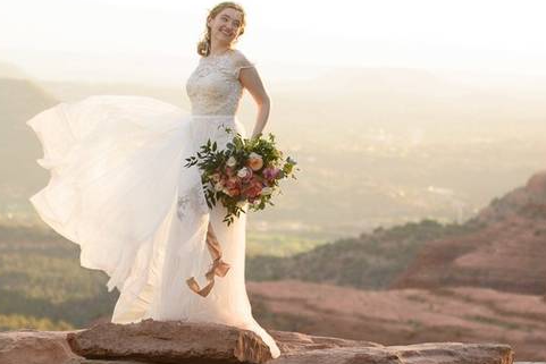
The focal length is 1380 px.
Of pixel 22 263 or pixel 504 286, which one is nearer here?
pixel 504 286

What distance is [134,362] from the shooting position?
1464cm

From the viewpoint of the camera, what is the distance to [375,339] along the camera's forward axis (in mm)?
38634

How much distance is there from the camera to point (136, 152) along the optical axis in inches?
603

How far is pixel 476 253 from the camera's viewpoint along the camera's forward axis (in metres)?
52.6

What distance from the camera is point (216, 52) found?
1503 centimetres

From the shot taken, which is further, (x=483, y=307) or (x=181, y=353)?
(x=483, y=307)

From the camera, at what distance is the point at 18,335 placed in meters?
16.8

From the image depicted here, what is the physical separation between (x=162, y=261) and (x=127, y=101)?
7.38 ft

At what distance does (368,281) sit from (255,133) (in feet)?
144

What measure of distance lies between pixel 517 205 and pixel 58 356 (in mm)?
49777

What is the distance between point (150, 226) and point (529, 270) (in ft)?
122

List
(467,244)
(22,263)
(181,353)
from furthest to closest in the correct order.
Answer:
(22,263) > (467,244) > (181,353)

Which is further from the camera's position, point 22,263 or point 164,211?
point 22,263

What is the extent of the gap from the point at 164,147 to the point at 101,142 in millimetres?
900

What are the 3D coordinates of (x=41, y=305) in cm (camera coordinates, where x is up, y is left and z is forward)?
(-567, 1059, 6287)

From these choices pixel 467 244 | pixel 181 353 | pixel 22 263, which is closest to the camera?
pixel 181 353

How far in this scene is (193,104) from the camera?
15118 mm

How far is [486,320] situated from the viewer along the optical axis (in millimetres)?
41822

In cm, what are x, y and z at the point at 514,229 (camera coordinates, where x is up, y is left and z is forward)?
(-189, -953, 5539)

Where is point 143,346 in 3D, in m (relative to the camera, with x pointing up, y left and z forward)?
(-1.73, 1.35, 14.46)

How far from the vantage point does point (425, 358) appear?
14.1 metres

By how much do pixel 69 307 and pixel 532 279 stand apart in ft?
74.1
